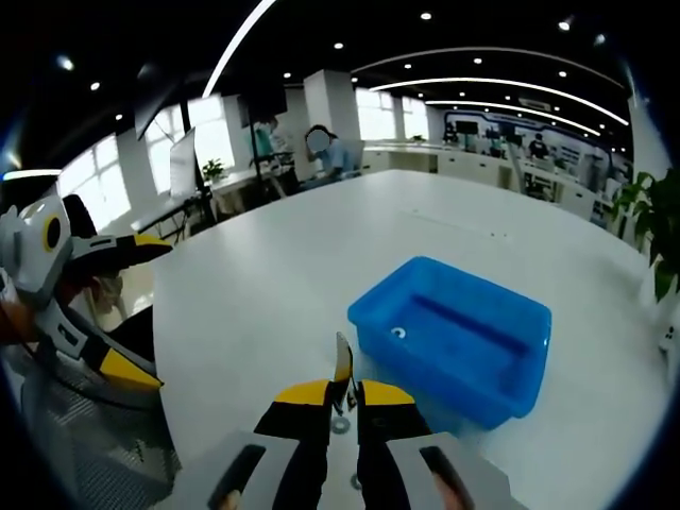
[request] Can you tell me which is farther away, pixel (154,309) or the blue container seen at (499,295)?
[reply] pixel (154,309)
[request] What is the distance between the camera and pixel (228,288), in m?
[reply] ~0.327 m
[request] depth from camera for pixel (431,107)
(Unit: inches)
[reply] ~181.8 in
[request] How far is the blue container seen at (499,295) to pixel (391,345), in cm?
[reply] ~12.5 cm
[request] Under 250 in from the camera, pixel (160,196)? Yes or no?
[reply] yes
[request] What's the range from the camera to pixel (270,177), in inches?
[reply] ~78.5 in
